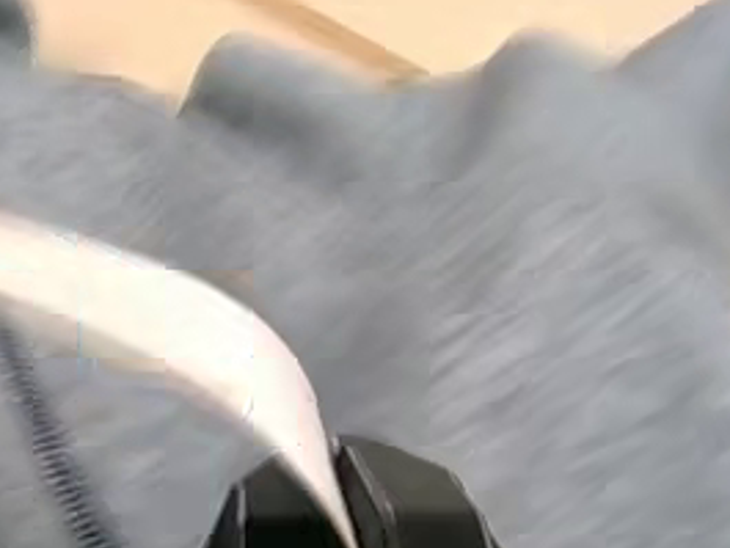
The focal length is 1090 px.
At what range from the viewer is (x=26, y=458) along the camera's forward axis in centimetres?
14.8

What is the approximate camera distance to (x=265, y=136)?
9.63 inches

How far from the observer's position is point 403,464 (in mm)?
83

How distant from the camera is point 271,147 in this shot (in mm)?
241
